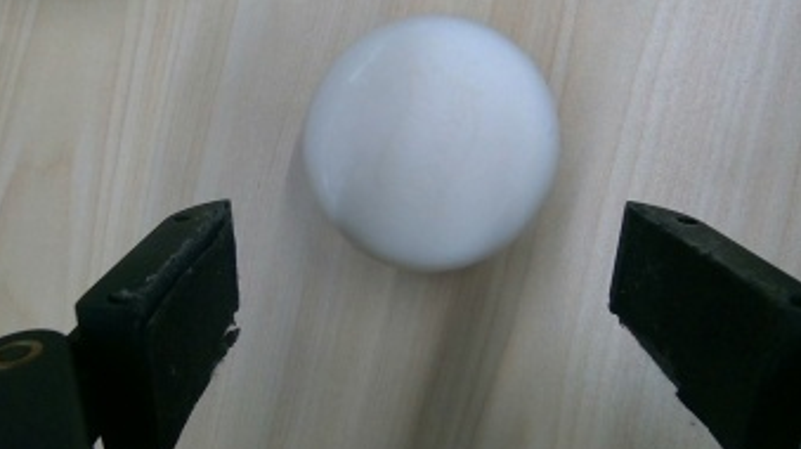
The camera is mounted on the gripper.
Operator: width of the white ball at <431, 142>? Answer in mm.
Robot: 61
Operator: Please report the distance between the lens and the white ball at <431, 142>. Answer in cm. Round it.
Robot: 12
